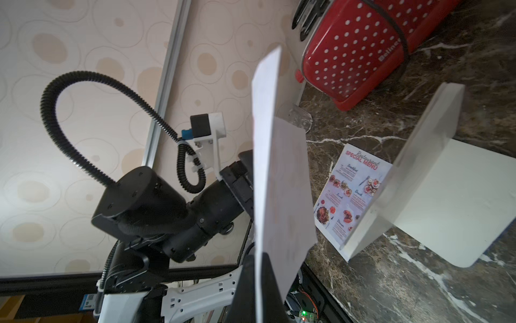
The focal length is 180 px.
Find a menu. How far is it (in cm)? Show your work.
Pixel: (359, 172)
Endpoints: (325, 235), (369, 153)
Size in the image = sqrt((369 - 325)**2 + (235 - 153)**2) = 93 px
Actual size ~ 20.7 cm
Distance from the camera = focal length * actual size / size in the image = 180 * 20.7 / 93 = 40.1 cm
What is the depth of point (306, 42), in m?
0.34
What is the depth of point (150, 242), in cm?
20.7
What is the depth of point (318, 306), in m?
0.41
